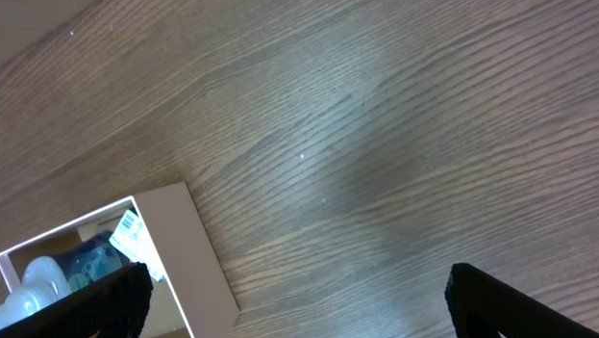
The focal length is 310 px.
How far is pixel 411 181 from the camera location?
35.5 cm

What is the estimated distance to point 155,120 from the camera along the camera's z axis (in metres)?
0.40

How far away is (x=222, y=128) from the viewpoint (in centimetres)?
38.4

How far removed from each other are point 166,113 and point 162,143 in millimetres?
40

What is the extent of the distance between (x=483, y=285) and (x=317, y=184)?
0.29 metres

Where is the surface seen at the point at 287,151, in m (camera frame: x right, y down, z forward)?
(-0.014, -0.021, 0.374)

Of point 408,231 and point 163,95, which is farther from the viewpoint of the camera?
point 163,95

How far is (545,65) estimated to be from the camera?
1.054 feet

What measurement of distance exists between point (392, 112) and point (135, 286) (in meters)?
0.32

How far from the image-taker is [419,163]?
35.1cm

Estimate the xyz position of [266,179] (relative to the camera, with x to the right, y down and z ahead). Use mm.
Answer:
(-40, 13, 382)

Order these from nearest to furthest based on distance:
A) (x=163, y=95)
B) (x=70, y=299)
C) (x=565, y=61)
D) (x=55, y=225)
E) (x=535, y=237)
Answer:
1. (x=70, y=299)
2. (x=565, y=61)
3. (x=535, y=237)
4. (x=163, y=95)
5. (x=55, y=225)

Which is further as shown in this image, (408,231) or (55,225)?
(55,225)

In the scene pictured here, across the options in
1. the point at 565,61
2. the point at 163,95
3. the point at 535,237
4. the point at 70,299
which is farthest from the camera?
the point at 163,95

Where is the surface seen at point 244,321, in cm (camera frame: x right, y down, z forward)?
(-7.2, 19.9, 40.7)

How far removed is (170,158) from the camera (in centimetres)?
40.0

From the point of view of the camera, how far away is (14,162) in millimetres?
440

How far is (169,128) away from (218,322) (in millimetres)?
241

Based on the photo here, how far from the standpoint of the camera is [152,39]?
1.270 feet

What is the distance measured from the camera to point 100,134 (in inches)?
16.25

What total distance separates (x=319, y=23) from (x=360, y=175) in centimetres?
18.0

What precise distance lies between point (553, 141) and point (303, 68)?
0.28 m

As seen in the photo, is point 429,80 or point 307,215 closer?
point 429,80
